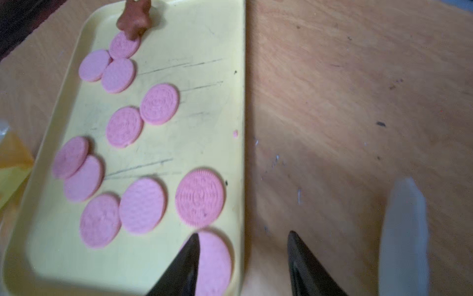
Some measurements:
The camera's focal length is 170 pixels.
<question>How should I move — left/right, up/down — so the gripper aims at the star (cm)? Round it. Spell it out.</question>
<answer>Thirteen centimetres left, twelve centimetres up</answer>
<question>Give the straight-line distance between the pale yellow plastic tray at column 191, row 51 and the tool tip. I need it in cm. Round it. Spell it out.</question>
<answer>Eighteen centimetres</answer>
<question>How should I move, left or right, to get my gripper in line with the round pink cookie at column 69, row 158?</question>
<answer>Left</answer>
